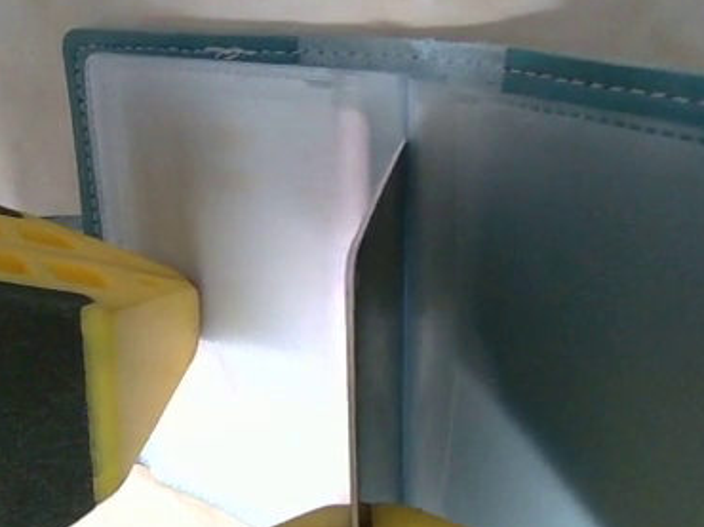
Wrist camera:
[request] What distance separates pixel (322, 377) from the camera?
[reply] Pixel (322, 377) sits about 13.8 cm away.
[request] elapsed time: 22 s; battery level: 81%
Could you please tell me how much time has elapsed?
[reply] The elapsed time is 22 s.
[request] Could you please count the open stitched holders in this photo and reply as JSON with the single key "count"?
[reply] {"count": 1}
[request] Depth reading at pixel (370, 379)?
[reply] Somewhere near 10.7 cm.
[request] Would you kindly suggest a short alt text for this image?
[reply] Open teal stitched holder beside yellow gripper fingers
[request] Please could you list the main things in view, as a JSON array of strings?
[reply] ["teal stitched holder with clear sleeves", "yellow gripper finger with a black pad", "thin upright flap or card", "pale surface"]
